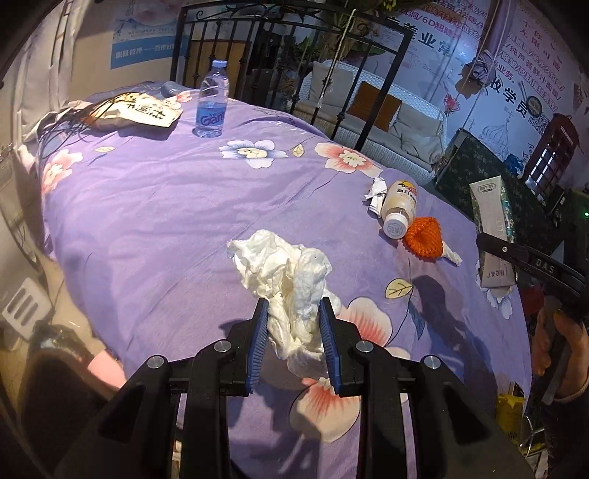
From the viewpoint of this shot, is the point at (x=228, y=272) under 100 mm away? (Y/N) N
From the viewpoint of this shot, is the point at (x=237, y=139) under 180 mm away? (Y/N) N
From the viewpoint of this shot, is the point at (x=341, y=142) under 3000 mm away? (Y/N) Y
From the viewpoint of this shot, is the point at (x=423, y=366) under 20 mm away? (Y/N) N
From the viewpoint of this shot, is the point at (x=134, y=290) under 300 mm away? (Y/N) Y
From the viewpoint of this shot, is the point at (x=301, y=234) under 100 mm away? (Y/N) N
